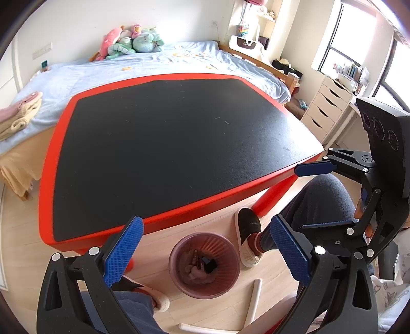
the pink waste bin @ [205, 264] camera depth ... 54.9 centimeters
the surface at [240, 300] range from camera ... 48.9 centimeters
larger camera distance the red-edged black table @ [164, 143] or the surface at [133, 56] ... the surface at [133, 56]
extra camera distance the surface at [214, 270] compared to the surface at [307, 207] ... 25.9 centimeters
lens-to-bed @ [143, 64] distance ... 74.7 centimeters
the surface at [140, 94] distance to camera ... 38.0 centimeters
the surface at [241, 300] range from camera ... 48.9 centimeters
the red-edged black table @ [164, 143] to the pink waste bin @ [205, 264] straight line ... 49.8 centimeters
